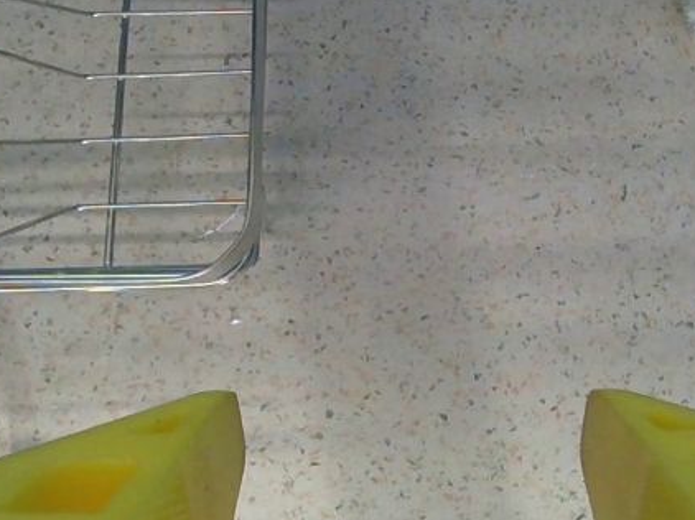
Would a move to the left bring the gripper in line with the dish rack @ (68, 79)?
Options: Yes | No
Yes
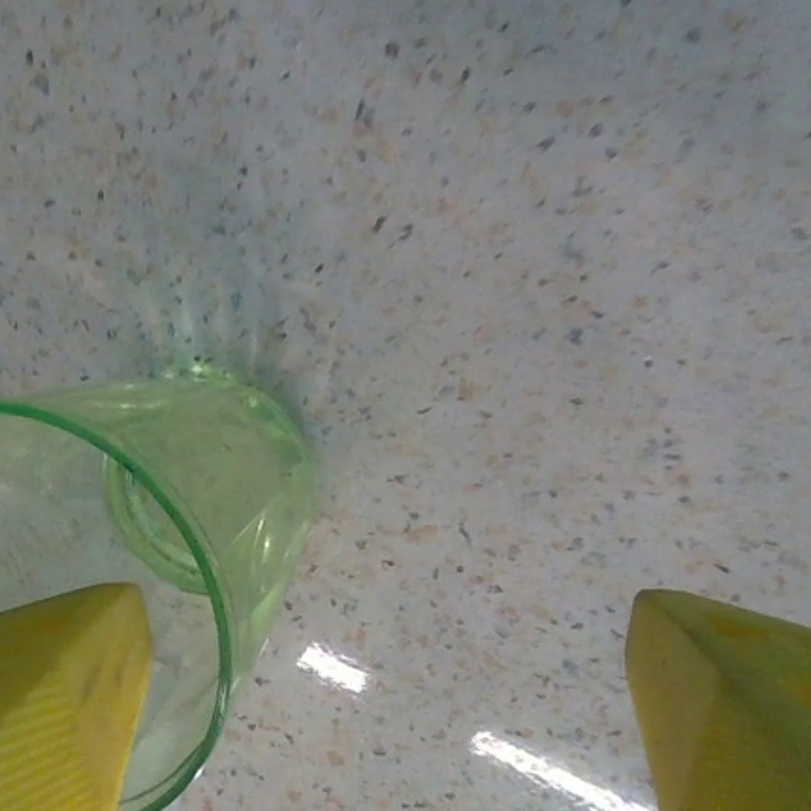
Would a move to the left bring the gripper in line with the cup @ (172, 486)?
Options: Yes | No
Yes
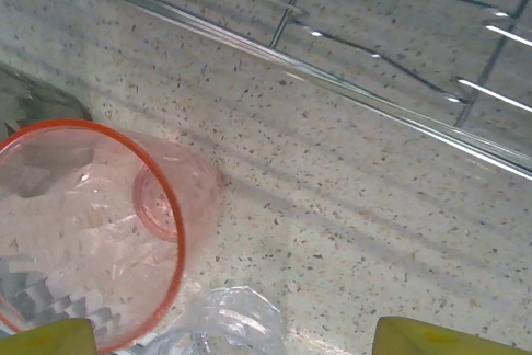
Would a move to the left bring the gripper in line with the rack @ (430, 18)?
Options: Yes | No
No
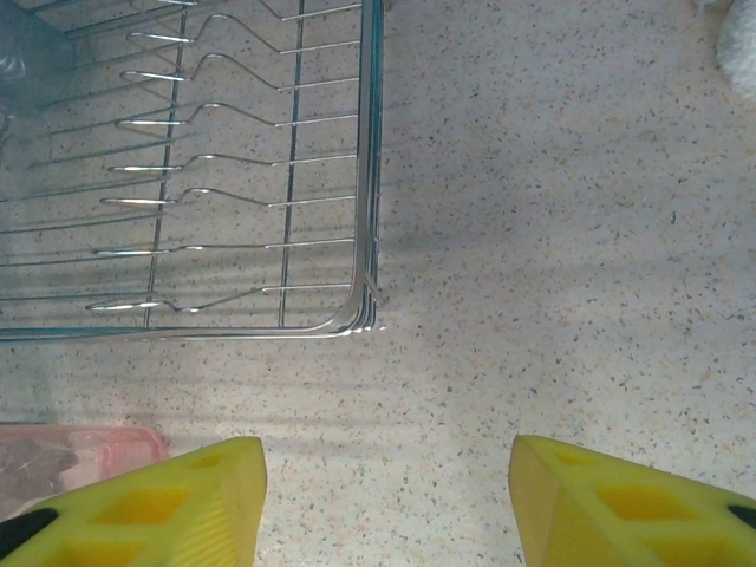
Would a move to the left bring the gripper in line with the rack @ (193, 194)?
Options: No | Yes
Yes
